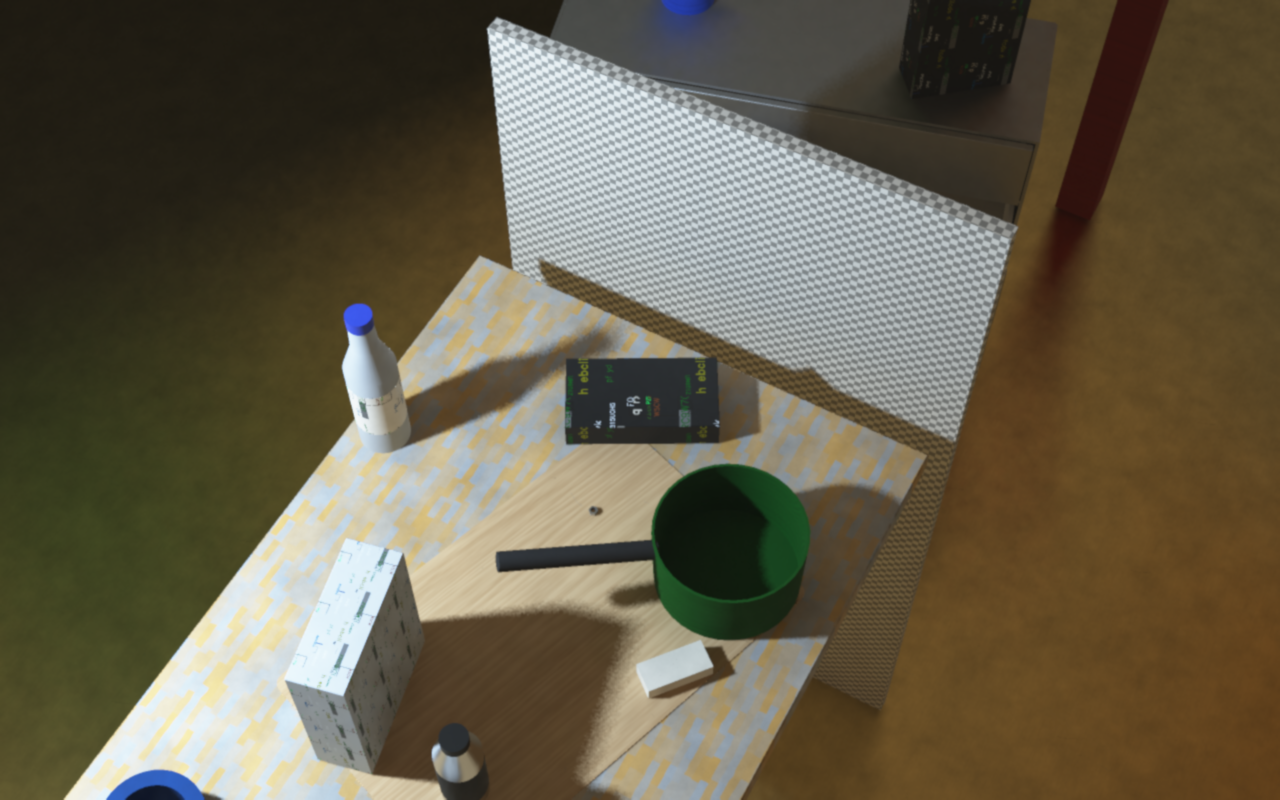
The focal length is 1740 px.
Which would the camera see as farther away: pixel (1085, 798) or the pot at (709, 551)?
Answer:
Pixel (1085, 798) is deeper.
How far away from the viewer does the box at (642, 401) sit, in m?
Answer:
About 2.02 m from the camera.
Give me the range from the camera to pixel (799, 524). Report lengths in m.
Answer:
1.89 m or so.
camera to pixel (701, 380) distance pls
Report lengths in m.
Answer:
Depth: 2.03 m.
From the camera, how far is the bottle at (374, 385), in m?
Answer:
I'd estimate 1.91 m.
